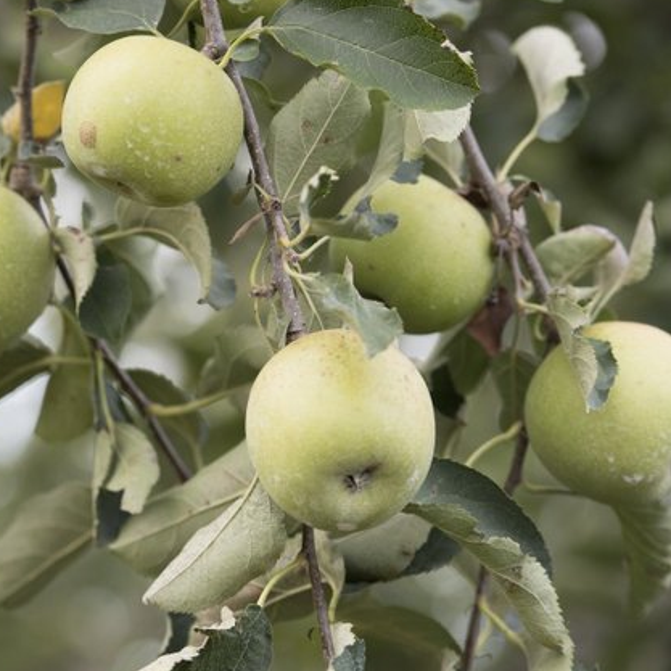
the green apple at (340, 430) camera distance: 732 mm.
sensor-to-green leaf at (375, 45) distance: 797 mm.
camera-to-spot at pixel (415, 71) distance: 791 mm.
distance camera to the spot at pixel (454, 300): 865 mm.
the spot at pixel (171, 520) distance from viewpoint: 860 mm.
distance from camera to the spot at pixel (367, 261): 864 mm.
